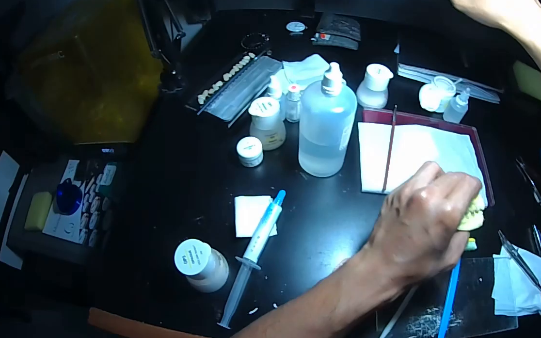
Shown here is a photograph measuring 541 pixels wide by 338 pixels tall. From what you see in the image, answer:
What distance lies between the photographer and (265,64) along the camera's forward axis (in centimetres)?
47.6

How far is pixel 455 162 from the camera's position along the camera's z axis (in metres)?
0.369

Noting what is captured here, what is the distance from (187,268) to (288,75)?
1.144 ft

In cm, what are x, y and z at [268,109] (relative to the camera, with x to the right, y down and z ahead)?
(-0.4, -7.5, 37.2)

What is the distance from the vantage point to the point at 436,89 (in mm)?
401

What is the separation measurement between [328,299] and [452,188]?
0.145m

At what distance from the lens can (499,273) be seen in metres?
0.281

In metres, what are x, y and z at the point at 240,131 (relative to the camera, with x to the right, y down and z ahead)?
(-0.046, -0.057, 0.446)

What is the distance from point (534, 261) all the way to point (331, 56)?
47.7 cm

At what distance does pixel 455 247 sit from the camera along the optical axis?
23.5 cm

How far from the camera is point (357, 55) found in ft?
1.686

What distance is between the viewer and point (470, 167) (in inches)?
14.35

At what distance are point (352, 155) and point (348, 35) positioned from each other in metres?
0.275

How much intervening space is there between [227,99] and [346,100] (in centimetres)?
19.8

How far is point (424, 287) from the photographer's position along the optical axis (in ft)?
0.935

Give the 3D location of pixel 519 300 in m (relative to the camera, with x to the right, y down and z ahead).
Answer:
(0.318, 0.161, 0.253)

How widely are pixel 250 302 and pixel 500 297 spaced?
0.314m

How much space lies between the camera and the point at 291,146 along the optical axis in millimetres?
416
